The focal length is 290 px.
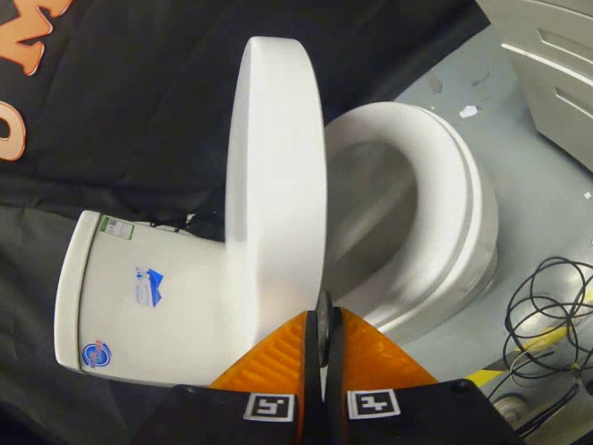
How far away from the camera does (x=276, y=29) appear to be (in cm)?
70.3

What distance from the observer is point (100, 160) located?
0.910 m

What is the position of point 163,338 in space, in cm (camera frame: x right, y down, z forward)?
(-22.6, 22.8, 41.0)

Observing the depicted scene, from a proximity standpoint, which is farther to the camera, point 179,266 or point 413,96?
point 413,96

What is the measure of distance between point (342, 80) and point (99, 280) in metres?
1.034

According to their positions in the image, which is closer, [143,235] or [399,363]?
[399,363]

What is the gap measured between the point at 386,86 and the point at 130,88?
97.7cm

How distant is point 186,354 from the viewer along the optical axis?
0.412m

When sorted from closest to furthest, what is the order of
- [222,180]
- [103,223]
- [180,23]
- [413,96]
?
1. [103,223]
2. [180,23]
3. [413,96]
4. [222,180]

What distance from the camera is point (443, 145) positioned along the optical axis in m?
0.285

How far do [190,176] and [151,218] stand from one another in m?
0.380

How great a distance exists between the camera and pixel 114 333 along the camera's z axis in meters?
0.358

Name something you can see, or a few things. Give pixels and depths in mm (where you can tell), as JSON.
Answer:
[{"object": "seat", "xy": [448, 195]}, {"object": "grey floor", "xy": [537, 195]}, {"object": "open bowl", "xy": [368, 204]}, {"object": "tank", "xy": [144, 303], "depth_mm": 439}]

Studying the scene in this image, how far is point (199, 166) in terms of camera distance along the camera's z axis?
112.0cm

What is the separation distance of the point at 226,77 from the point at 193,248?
635 mm

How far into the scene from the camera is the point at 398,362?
0.300 ft

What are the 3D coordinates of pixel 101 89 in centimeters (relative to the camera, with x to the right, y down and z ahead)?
(-65.3, -46.1, 67.0)

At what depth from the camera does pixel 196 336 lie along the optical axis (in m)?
0.450
